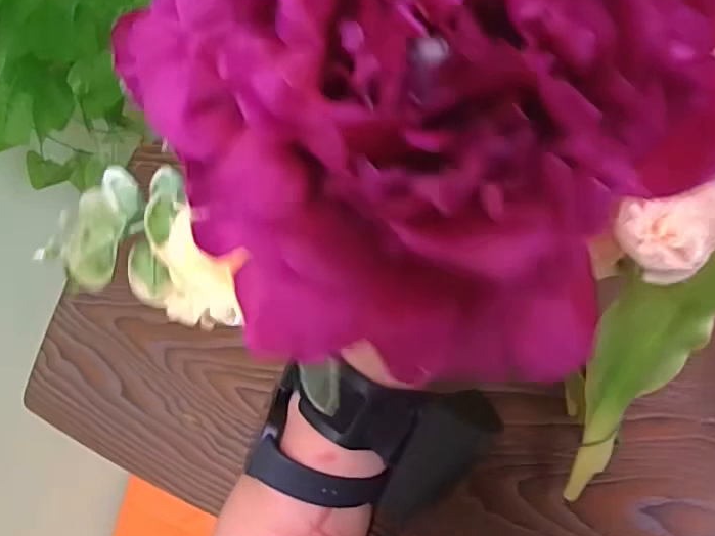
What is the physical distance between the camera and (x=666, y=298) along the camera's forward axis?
0.599 feet

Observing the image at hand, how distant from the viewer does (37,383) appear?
0.548 meters

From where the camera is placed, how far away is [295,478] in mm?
285

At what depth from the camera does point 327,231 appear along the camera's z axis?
10.3 centimetres

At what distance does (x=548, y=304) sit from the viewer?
0.141 metres

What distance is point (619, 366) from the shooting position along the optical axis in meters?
0.211
